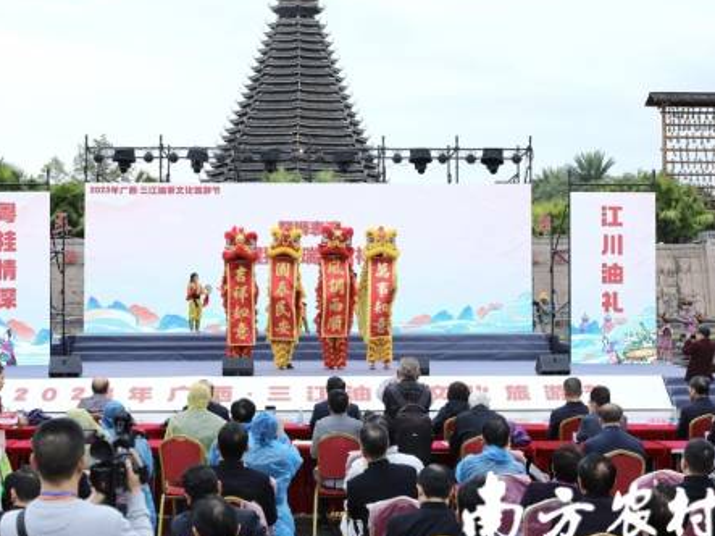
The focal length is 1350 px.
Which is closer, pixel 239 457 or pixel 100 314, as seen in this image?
pixel 239 457

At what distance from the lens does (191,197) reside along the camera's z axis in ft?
58.5

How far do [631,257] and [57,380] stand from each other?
7454mm

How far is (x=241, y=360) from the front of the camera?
13322 millimetres

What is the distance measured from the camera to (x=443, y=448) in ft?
24.6

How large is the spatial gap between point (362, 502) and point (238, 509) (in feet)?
3.39

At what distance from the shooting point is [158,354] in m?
16.8

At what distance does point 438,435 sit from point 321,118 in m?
27.2

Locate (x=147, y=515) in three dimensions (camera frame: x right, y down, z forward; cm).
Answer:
(-52, 61, 334)

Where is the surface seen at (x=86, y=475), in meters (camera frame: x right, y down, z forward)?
(-0.92, 0.71, 4.57)

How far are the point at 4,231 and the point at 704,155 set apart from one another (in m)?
18.2

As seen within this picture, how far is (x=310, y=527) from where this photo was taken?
309 inches

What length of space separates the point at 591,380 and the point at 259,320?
8.17 meters

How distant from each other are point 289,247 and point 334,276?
1.88 ft

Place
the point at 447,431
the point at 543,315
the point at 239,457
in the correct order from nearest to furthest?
the point at 239,457 < the point at 447,431 < the point at 543,315

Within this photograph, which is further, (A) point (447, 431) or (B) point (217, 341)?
(B) point (217, 341)

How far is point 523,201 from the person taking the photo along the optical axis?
58.3 ft

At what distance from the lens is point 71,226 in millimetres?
27663

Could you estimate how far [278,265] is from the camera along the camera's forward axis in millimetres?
14002

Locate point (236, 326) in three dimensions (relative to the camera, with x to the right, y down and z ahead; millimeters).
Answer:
(-1294, 630, 14385)

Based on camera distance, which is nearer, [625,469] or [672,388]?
[625,469]

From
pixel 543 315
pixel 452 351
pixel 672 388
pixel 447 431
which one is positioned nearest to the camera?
pixel 447 431

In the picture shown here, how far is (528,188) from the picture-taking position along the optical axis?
17790mm
